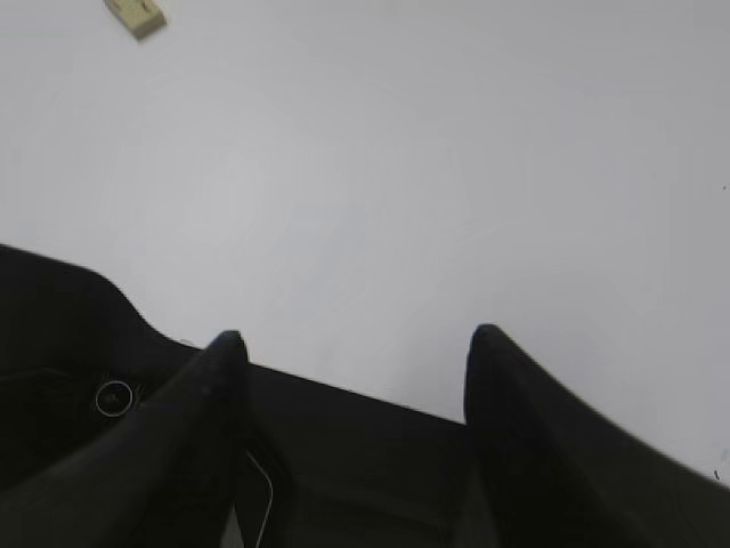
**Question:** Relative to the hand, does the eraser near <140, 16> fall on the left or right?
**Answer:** left

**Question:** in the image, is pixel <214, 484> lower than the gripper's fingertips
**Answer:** yes

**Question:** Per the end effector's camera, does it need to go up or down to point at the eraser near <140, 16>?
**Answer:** up

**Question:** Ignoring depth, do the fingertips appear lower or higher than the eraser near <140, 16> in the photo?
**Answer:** lower

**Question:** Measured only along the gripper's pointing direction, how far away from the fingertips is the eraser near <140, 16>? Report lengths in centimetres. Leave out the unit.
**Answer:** 25.3

